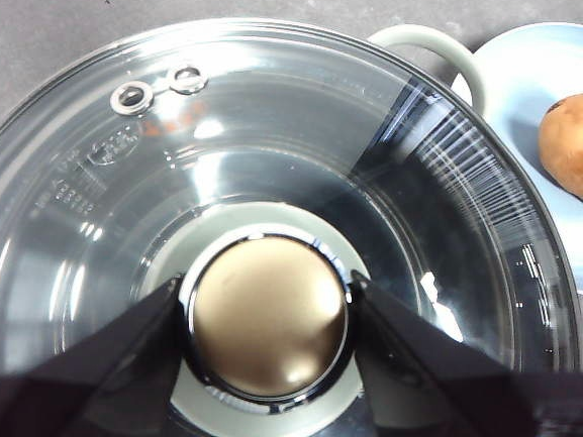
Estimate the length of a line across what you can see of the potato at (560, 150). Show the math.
Actual span: about 5.8 cm
Edge pixels: (560, 100), (560, 185)
Span in the image = 185 - 100 = 85 px
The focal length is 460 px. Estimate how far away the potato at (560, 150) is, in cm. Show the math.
Distance = focal length * actual span / span in the image = 460 * 5.8 / 85 = 31.4 cm
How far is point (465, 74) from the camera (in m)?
0.222
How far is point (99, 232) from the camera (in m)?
0.201
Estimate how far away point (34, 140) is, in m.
0.185
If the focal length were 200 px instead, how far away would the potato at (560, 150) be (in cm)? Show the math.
Distance = focal length * actual span / span in the image = 200 * 5.8 / 85 = 13.6 cm
